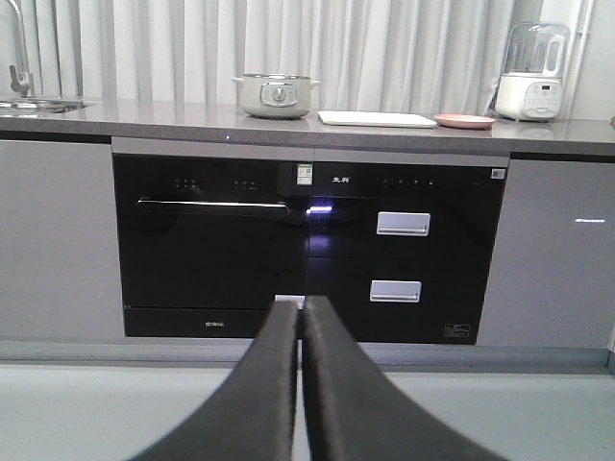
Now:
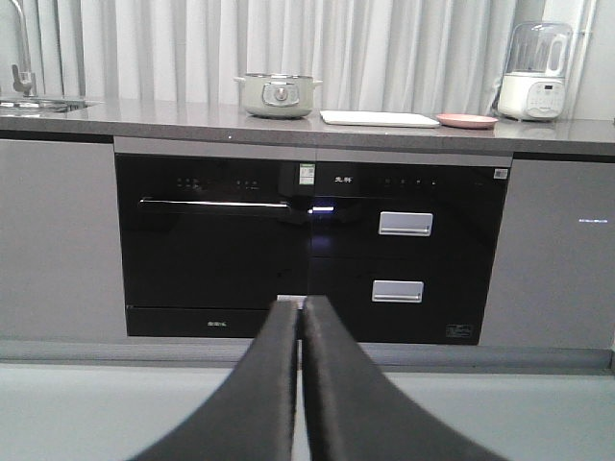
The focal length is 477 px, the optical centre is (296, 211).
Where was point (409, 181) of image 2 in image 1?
[407, 181]
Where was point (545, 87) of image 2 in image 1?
[542, 88]
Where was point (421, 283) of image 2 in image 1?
[419, 283]
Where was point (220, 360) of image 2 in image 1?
[219, 360]
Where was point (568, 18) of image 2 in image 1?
[566, 19]
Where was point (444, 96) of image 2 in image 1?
[442, 96]
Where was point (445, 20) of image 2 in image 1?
[442, 20]
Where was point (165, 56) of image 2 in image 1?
[163, 56]
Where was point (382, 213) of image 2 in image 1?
[380, 213]
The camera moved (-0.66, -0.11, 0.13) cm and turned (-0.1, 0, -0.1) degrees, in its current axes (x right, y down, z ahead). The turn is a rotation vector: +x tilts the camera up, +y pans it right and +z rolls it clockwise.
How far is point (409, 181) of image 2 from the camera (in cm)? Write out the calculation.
Same point in image 1: (407, 181)
Lens distortion: small
With the camera's turn undone = (407, 181) rotated by (0.1, 0, 0.1) degrees = (407, 180)
Parallax in x = 407 − 409 = -2 px, too small to triangulate
Depth by eye ≈ 145.2 cm
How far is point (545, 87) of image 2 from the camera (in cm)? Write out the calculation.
Same point in image 1: (542, 88)
Lens distortion: small
With the camera's turn undone = (542, 88) rotated by (0.1, 0, 0.1) degrees = (542, 88)
Parallax in x = 542 − 545 = -3 px, too small to triangulate
Depth by eye ≈ 177.9 cm
